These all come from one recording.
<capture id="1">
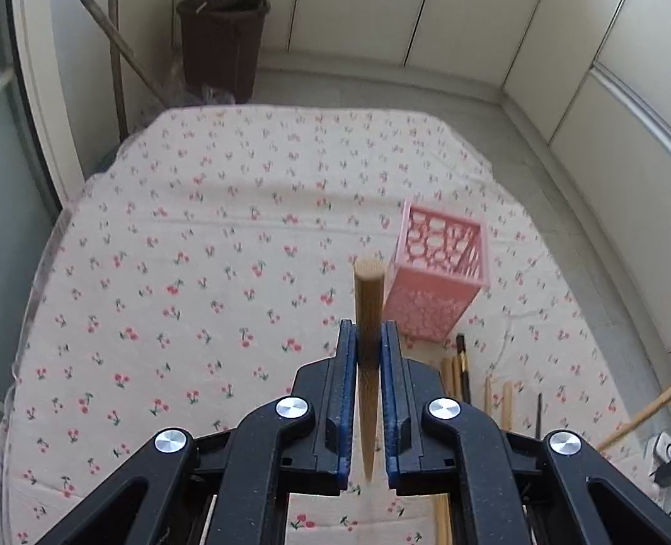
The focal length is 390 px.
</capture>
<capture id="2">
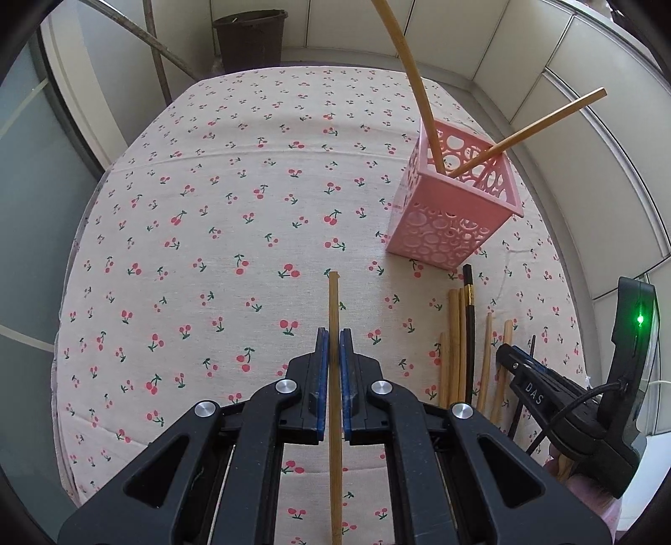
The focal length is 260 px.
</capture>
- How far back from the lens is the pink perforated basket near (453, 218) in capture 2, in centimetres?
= 16.2
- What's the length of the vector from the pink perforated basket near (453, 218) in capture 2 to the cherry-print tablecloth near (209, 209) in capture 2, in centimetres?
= 21.3
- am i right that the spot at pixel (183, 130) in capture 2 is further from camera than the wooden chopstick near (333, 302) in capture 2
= Yes.
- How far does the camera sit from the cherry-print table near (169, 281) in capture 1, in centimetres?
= 36.3
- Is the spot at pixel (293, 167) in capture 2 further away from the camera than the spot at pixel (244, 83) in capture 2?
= No.
